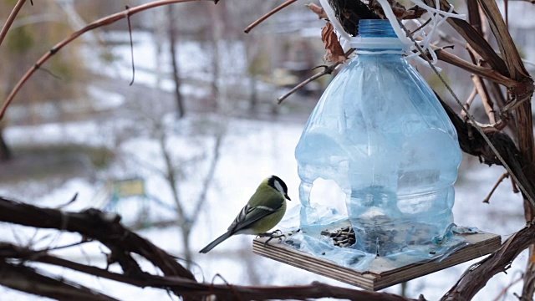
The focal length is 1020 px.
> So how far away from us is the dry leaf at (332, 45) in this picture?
roughly 115.5 centimeters
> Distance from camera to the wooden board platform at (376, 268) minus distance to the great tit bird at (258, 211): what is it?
roughly -15.7 centimeters
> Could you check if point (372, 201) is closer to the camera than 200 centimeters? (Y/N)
Y
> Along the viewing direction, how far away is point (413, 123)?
roughly 113.5 centimeters
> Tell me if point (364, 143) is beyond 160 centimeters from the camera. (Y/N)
N
